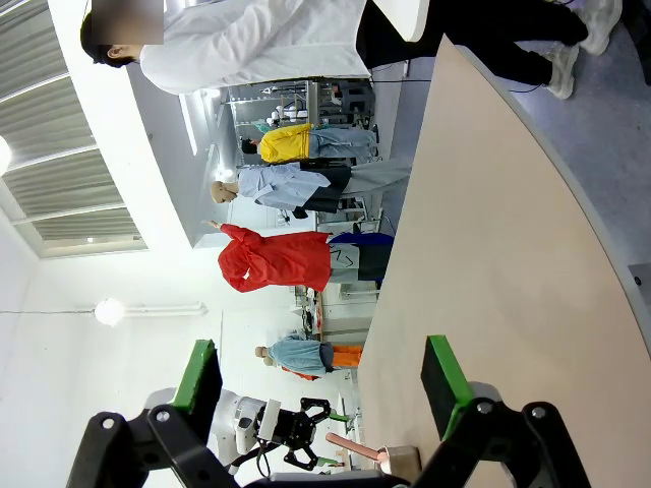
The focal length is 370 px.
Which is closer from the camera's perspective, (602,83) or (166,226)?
(602,83)

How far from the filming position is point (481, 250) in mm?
349

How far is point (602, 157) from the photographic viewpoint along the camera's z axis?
0.936 meters

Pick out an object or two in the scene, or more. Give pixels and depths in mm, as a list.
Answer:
- counter [489,264]: 332 mm

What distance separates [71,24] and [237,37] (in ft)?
8.134

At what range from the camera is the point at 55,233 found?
13.536 ft

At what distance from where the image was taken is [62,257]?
435.4 cm

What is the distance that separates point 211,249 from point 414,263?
4.315m

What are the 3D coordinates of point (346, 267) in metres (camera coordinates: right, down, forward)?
(0.144, 0.126, 2.708)

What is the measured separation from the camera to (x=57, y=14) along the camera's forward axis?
186.5 cm

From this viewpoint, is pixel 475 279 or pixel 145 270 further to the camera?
pixel 145 270

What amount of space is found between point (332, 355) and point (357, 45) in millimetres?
3835

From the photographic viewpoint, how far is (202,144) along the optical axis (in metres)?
4.304

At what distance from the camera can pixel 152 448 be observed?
8.4 cm

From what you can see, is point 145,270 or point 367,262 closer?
point 367,262

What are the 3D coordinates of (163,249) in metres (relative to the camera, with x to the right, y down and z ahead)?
(-2.070, -0.014, 4.364)

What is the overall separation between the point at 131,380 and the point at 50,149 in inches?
117.11

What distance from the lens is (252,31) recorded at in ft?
2.554
